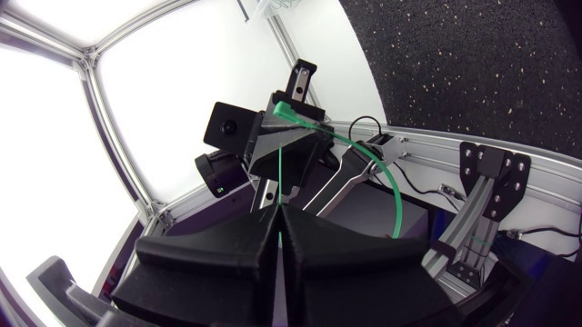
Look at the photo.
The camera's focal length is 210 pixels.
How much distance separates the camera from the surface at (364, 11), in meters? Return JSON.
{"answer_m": 0.35}
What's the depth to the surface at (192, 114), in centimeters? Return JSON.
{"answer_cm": 69}
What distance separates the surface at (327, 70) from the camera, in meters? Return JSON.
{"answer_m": 0.63}
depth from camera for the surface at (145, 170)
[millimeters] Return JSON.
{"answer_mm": 657}
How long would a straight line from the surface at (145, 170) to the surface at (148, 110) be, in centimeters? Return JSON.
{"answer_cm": 22}
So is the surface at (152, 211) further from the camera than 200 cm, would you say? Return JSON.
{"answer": false}
